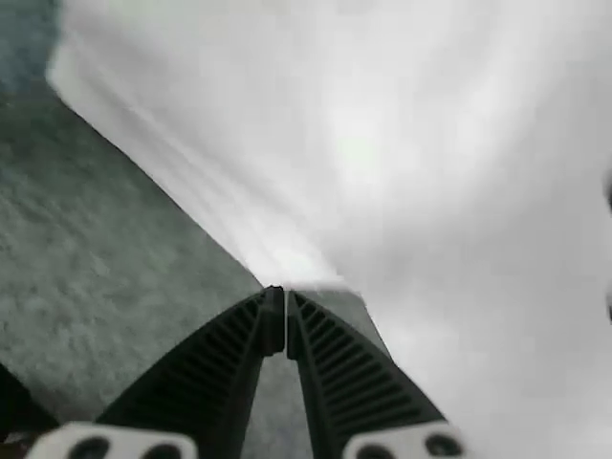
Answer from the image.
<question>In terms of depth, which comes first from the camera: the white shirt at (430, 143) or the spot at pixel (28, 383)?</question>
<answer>That's the white shirt at (430, 143).</answer>
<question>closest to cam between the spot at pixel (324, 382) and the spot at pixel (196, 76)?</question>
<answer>The spot at pixel (324, 382) is in front.</answer>
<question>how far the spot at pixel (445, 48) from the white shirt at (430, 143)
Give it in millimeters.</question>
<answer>Somewhere around 32 mm.</answer>
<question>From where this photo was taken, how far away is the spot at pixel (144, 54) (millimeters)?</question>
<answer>It's roughly 143 mm from the lens.</answer>
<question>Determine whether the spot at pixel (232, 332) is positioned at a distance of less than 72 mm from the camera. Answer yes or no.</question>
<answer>no</answer>
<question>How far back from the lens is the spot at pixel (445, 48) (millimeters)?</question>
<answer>It's 141 mm away.</answer>
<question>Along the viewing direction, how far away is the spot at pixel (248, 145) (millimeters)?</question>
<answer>Estimated at 155 mm.</answer>
